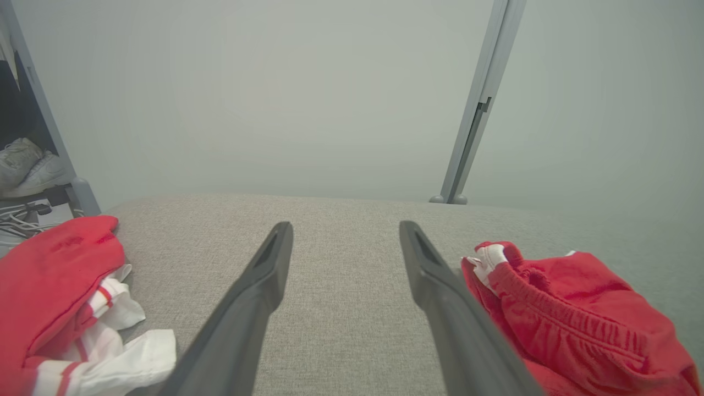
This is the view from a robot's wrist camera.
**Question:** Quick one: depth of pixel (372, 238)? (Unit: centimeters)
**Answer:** 33.2

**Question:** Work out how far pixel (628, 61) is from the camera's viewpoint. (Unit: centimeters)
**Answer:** 59.5

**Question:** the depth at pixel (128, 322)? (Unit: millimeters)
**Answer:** 204

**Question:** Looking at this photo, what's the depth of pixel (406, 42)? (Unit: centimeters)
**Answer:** 56.4

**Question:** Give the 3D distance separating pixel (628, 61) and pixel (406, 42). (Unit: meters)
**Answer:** 0.541

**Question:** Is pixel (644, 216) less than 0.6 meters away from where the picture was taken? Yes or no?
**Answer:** no

